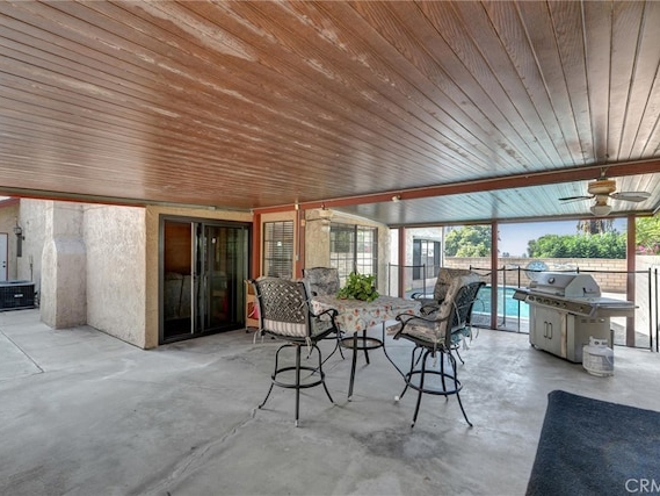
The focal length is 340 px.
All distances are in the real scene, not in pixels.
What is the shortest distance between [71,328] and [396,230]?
7974 mm

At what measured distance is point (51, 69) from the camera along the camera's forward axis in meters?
1.61

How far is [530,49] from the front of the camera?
149 cm

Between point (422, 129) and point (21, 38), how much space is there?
2.21 m

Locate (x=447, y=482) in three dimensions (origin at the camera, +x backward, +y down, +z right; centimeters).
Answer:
(-224, 155, 78)

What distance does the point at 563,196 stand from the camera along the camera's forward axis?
4.98 m

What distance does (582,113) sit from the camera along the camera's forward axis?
7.15 feet

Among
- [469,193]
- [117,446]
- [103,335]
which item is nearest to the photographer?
[117,446]

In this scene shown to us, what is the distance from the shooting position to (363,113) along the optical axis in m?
2.18

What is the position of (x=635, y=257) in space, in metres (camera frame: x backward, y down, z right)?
(-5.80, 0.16, 5.24)

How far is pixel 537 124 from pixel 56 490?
4.01 metres

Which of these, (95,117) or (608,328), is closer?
(95,117)

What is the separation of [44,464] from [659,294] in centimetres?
796

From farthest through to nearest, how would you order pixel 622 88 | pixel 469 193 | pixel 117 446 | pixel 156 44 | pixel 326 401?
pixel 469 193
pixel 326 401
pixel 117 446
pixel 622 88
pixel 156 44

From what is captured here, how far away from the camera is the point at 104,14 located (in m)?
1.24

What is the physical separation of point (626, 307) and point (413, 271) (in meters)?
7.38

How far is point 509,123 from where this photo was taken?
2340 millimetres

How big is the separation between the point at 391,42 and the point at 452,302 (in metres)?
2.10

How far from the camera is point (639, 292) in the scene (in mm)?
6306

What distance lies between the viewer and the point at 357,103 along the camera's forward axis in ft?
6.70

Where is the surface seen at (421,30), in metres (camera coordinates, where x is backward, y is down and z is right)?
(-1.37, -0.88, 0.37)

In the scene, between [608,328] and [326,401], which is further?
[608,328]

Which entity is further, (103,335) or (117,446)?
(103,335)
